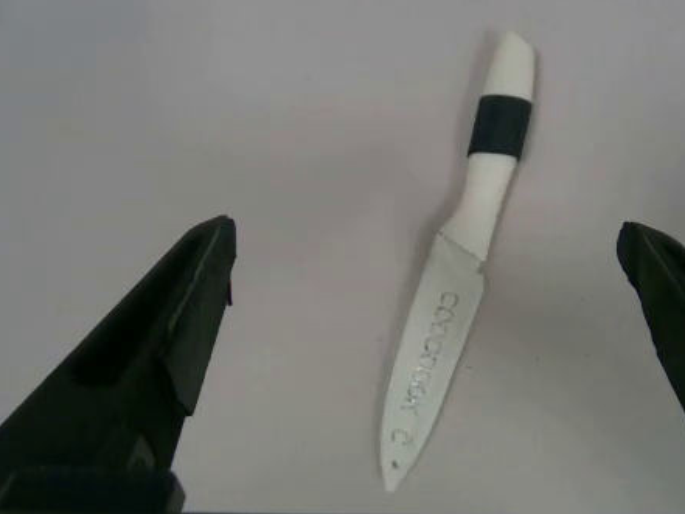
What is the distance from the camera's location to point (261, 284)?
26.8 cm

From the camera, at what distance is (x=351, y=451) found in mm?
256

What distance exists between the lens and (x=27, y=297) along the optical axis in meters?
0.29

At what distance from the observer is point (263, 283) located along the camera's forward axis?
0.27 metres

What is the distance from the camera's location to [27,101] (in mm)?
298

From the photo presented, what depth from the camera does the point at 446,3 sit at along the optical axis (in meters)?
0.27

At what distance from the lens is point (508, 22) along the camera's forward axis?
26.2 centimetres

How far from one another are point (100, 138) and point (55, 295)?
0.09m

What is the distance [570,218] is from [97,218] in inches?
9.70

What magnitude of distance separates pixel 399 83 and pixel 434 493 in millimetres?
211

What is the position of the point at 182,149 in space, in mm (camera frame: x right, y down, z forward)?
(-85, -57, 281)

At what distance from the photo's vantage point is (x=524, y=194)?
252 mm

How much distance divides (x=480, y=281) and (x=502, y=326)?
24mm

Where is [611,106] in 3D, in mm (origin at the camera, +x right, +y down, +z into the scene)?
(136, -77, 245)

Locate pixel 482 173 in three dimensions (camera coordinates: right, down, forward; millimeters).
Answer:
(67, -40, 236)

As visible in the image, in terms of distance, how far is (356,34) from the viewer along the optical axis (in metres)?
0.27

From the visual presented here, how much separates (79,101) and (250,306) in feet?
0.49

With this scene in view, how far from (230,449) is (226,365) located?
0.04 meters
